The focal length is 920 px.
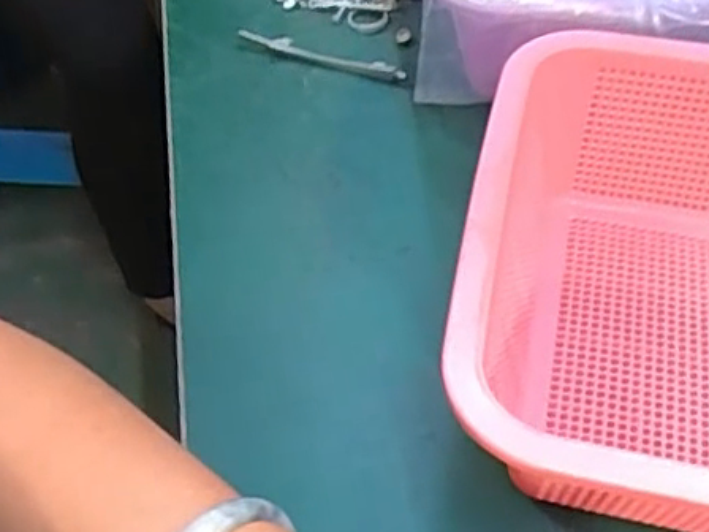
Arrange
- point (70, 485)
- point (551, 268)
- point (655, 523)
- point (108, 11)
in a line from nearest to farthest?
1. point (70, 485)
2. point (655, 523)
3. point (551, 268)
4. point (108, 11)

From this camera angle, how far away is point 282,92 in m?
0.51

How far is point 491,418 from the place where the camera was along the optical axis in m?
0.28

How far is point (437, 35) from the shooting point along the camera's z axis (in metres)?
0.44

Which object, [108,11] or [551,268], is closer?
[551,268]

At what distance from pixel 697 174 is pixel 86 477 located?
0.31 metres

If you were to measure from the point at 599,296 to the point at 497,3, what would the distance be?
0.462ft

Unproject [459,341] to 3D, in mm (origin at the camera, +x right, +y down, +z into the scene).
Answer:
(34, 25, 303)

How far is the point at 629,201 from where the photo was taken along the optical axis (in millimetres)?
446

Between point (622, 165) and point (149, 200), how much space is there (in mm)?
939

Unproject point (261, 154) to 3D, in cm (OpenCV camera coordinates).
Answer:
(-4.9, -5.9, 48.2)

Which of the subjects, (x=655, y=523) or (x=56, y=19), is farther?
(x=56, y=19)

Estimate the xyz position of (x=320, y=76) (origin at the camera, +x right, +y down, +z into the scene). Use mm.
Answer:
(-19, -107, 519)

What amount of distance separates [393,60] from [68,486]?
33.2 cm

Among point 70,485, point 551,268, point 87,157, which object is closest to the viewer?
point 70,485

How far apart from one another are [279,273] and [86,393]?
0.475ft

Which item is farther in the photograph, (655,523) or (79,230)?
(79,230)

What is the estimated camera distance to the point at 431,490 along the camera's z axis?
1.187 ft

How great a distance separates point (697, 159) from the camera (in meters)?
0.43

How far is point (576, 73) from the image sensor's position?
41.0cm

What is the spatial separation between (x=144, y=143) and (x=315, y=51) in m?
0.73

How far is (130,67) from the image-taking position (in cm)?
111.6

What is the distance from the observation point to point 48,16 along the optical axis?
3.599 feet
